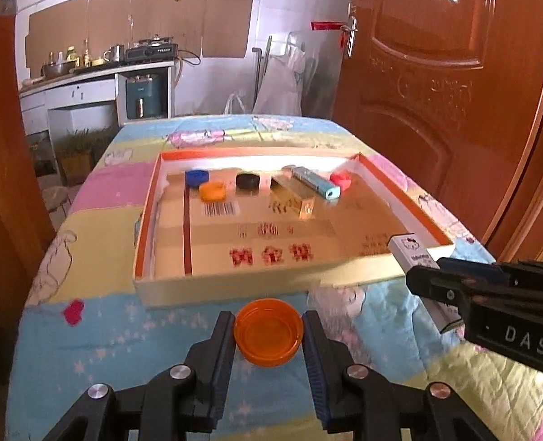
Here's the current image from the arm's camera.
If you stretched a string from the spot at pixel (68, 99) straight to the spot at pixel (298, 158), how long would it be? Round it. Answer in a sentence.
The actual distance between the spot at pixel (68, 99) and the spot at pixel (298, 158) is close to 165 cm.
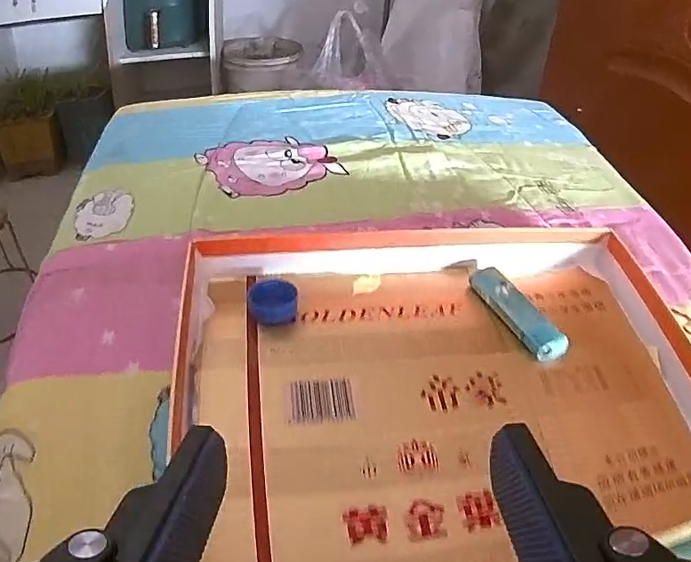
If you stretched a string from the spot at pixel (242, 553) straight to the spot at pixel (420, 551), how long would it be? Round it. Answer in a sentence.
The actual distance between the spot at pixel (242, 553) and the spot at pixel (420, 551) is close to 8 cm.
